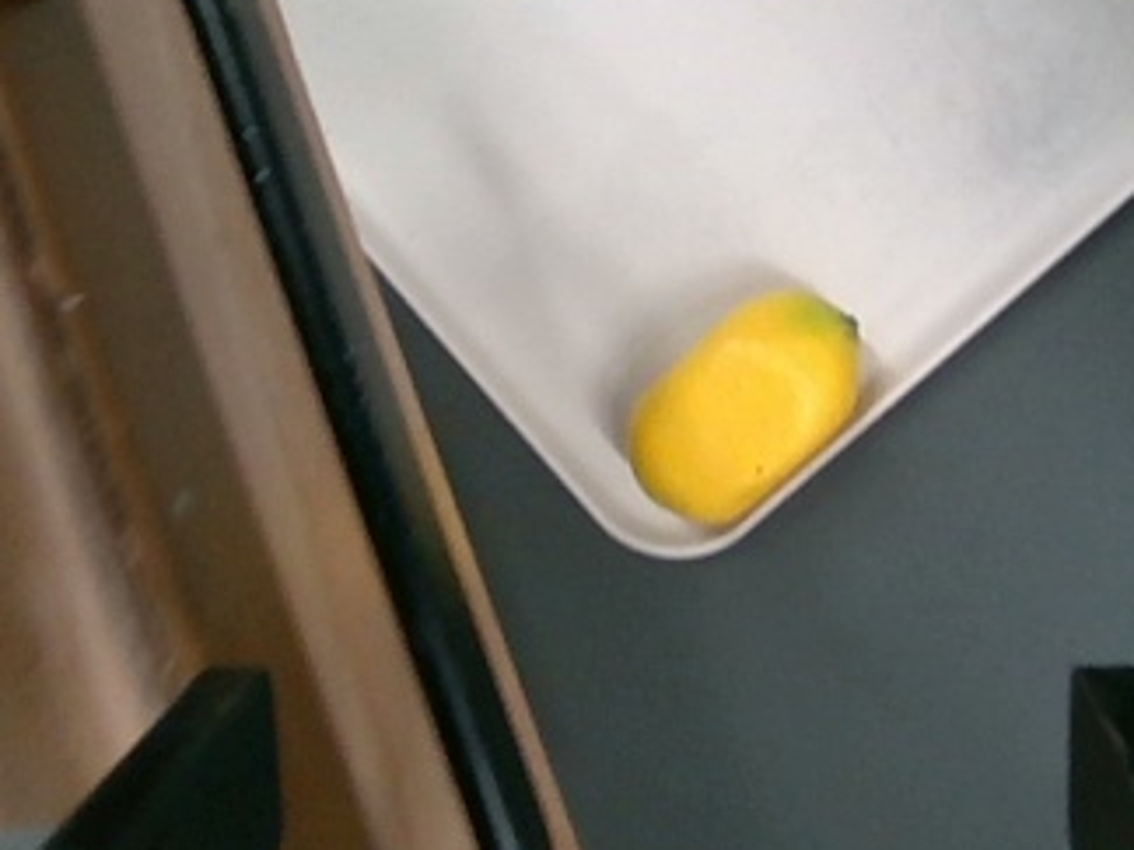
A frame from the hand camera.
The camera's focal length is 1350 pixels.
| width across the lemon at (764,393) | 4.7 cm |
